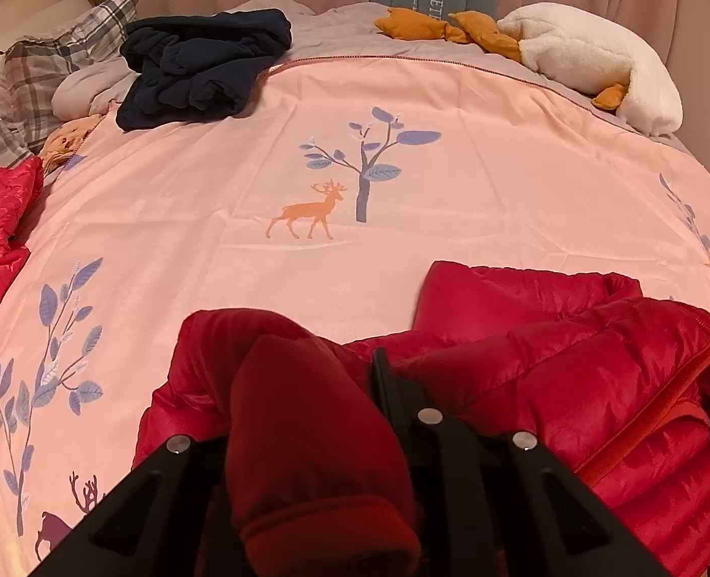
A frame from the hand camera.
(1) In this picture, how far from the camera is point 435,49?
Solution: approx. 0.409 metres
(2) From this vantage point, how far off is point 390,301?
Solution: approx. 0.206 metres
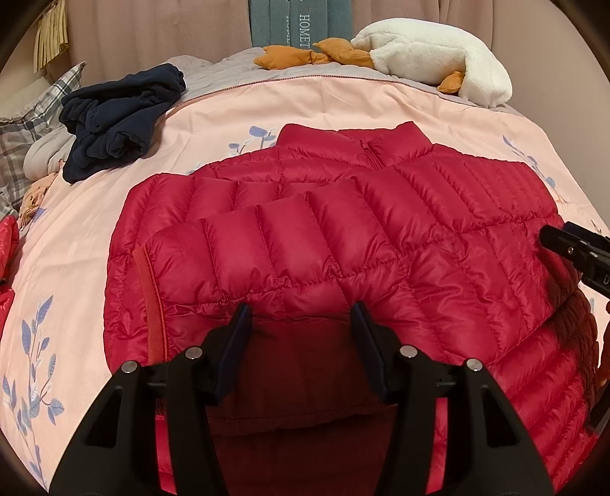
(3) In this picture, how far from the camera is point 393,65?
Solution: approx. 0.413 metres
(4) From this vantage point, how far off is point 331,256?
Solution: approx. 0.117 metres
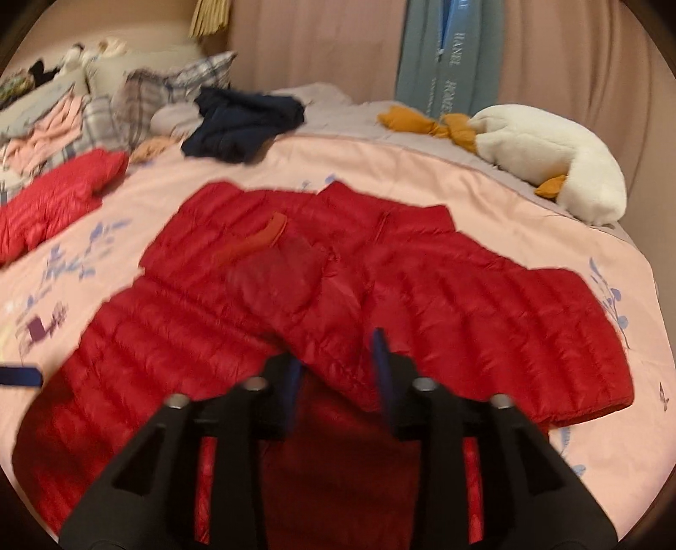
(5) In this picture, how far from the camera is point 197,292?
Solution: approx. 0.204 metres
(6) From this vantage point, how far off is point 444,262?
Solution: approx. 0.250 metres
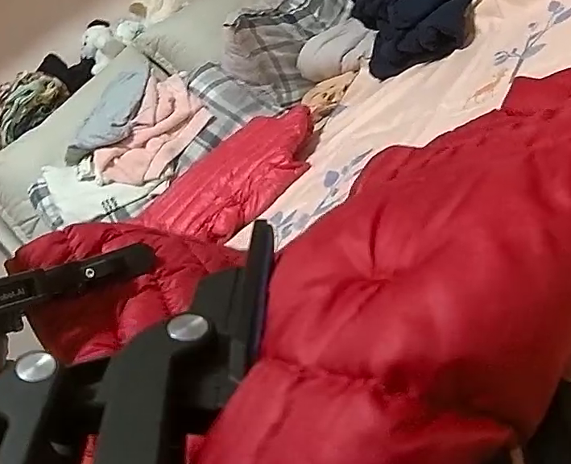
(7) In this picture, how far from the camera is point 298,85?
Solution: approx. 1.309 metres
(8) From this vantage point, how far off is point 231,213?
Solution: approx. 0.864 metres
